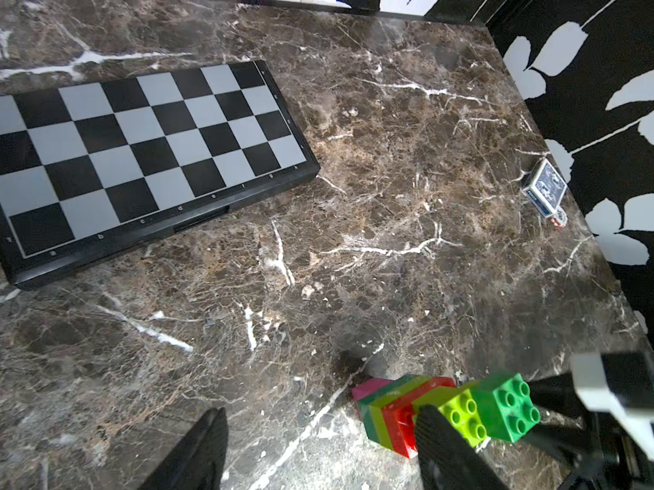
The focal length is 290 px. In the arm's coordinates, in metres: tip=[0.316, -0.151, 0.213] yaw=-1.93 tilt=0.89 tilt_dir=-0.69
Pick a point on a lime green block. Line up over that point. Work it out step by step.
Lime green block: at (439, 415)
Where the gripper would land: (236, 387)
Gap right in the picture ≈ 0.029 m
Gap up in the picture ≈ 0.001 m
Picture right, in the arm's axes = (cos(yaw), sin(yaw)) = (cos(-1.93), sin(-1.93)) = (-0.352, -0.936)
Picture up, in the arm's axes = (-sin(yaw), cos(yaw)) = (0.936, -0.352)
Move = gap right · picture right + gap up · picture up = 0.029 · (-0.352, -0.936) + 0.001 · (0.936, -0.352) = (-0.009, -0.027) m
Target = tip + move = (0.316, -0.151) + (-0.009, -0.027) = (0.307, -0.178) m
Distance to move = √((-0.009)² + (-0.027)²) = 0.028 m
Lined up before the move (within 0.02 m)? 0.028 ≥ 0.02, so no
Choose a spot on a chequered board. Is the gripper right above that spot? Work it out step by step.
Chequered board: at (123, 153)
Where the gripper would land: (236, 387)
Gap right in the picture ≈ -0.117 m
Gap up in the picture ≈ 0.181 m
Picture right, in the arm's axes = (cos(yaw), sin(yaw)) = (cos(-1.93), sin(-1.93)) = (-0.352, -0.936)
Picture up, in the arm's axes = (-sin(yaw), cos(yaw)) = (0.936, -0.352)
Move = gap right · picture right + gap up · picture up = -0.117 · (-0.352, -0.936) + 0.181 · (0.936, -0.352) = (0.211, 0.046) m
Target = tip + move = (0.316, -0.151) + (0.211, 0.046) = (0.527, -0.105) m
Distance to move = √(0.211² + 0.046²) = 0.216 m
Lined up (within 0.02 m)? 0.216 ≥ 0.02, so no
